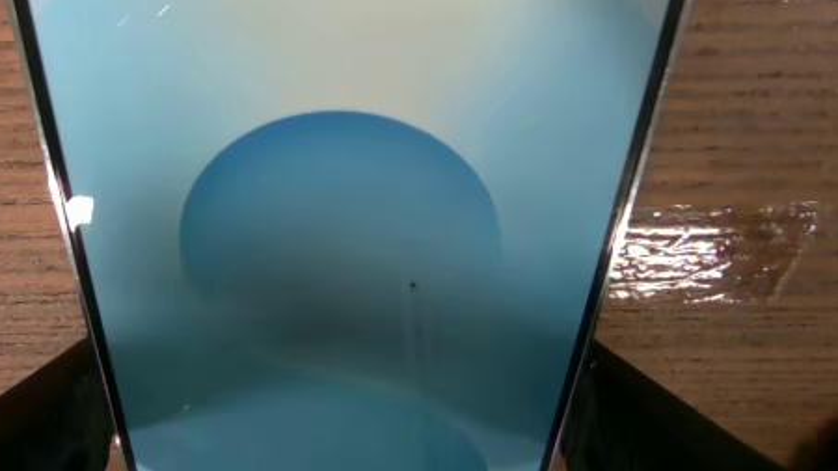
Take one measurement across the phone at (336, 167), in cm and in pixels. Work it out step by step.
Physical size ≈ 7.1 cm
Edge pixels: (49, 167), (639, 167)
Size in the image = 639 − 49 = 590 px
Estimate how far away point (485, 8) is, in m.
0.063
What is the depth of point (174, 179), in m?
0.072
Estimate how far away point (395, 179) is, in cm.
7.2
